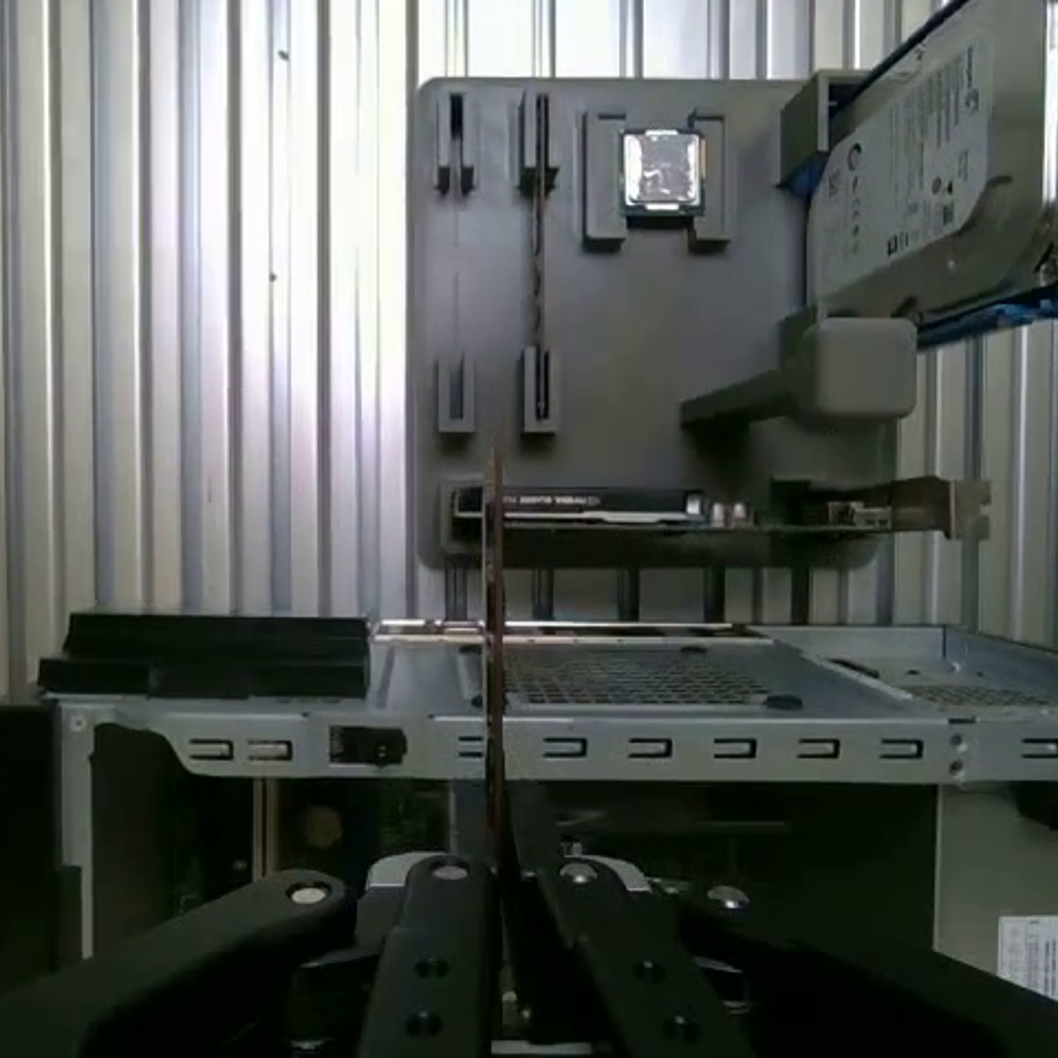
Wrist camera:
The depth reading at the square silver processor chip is 36.8 centimetres.
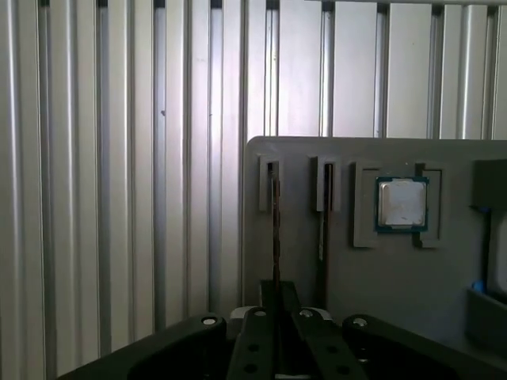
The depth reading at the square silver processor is 20.6 centimetres.
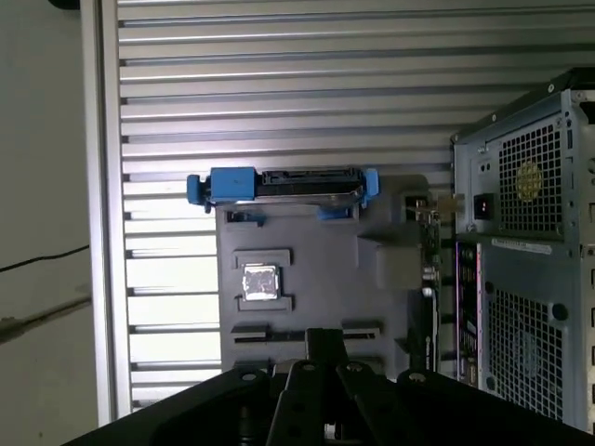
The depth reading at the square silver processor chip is 36.0 centimetres.
